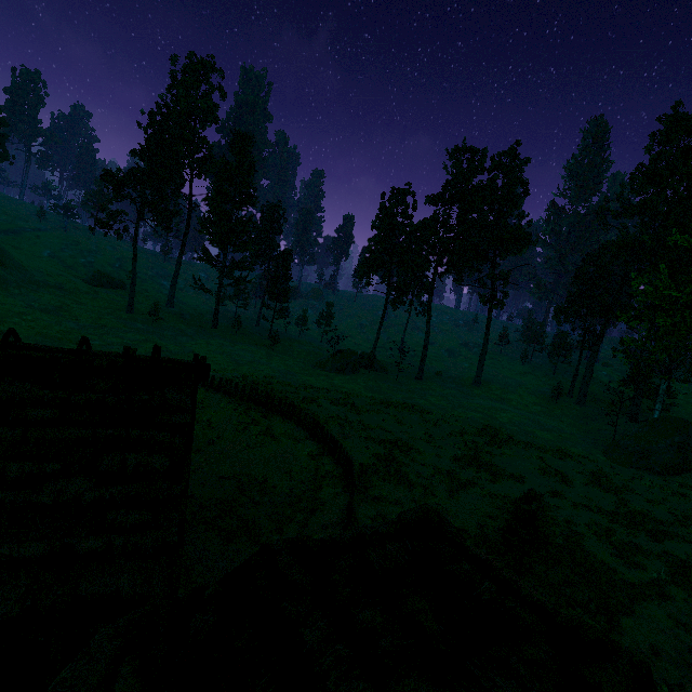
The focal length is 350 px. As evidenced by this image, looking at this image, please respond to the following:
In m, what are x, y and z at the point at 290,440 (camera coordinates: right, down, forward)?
(-3.68, 6.25, 22.88)

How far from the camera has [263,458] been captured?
70.0 feet

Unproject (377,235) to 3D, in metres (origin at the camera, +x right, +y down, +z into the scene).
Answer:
(5.41, -18.79, 58.66)

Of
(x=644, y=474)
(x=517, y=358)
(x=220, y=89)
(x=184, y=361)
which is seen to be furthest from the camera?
(x=517, y=358)

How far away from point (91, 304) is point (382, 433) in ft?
155

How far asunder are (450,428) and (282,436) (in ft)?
56.1

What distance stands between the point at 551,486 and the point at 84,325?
50662 mm

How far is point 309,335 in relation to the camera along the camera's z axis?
76.3m

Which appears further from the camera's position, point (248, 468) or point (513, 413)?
point (513, 413)

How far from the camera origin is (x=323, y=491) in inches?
731

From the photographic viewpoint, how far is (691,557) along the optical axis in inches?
687

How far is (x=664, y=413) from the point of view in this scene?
180 ft

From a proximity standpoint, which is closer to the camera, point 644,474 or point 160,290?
point 644,474

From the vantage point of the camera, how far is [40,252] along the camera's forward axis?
64.3 meters

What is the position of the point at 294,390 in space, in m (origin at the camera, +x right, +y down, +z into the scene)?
(-4.55, 3.98, 30.67)

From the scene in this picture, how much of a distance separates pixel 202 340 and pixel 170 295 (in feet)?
61.5

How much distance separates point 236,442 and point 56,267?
2427 inches

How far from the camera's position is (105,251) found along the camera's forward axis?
7625 centimetres

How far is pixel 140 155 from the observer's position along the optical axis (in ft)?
167

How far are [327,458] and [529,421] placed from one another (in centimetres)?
2942

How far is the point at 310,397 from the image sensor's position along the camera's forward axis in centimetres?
2969

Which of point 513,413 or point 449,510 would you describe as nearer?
point 449,510

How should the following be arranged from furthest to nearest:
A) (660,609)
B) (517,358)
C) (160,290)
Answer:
(517,358)
(160,290)
(660,609)
